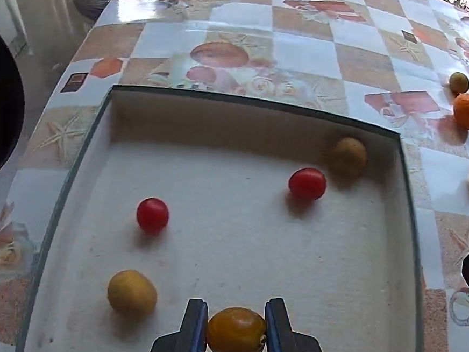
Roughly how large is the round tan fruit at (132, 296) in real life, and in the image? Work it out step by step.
Actual size ≈ 2.4 cm
Edges: (132, 269), (132, 317)
Apparent size = 317 - 269 = 48 px
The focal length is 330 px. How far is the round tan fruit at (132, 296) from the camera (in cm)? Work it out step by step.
Depth = focal length × actual size / apparent size = 330 × 2.4 / 48 = 16.5 cm
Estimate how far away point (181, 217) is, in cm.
20.4
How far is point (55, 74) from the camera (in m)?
1.002
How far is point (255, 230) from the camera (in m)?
0.205
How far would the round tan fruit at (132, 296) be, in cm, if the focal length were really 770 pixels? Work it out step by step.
Depth = focal length × actual size / apparent size = 770 × 2.4 / 48 = 38.5 cm
